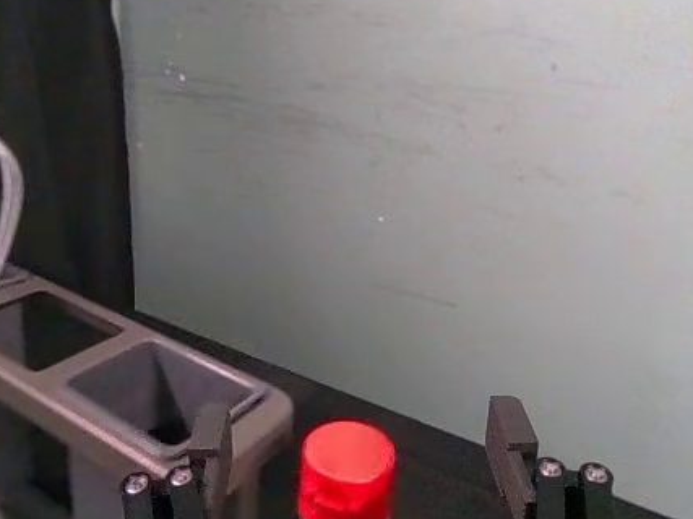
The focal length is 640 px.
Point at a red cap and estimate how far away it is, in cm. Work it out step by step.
Pixel: (348, 480)
Endpoints: (297, 481), (394, 488)
Size in the image = sqrt((394 - 297)^2 + (488 - 481)^2) = 97 px
Physical size: about 3.0 cm
Distance = focal length * physical size / size in the image = 640 * 3.0 / 97 = 19.8 cm
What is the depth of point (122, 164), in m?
0.978
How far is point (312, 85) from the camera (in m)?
0.805
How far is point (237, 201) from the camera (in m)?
0.909
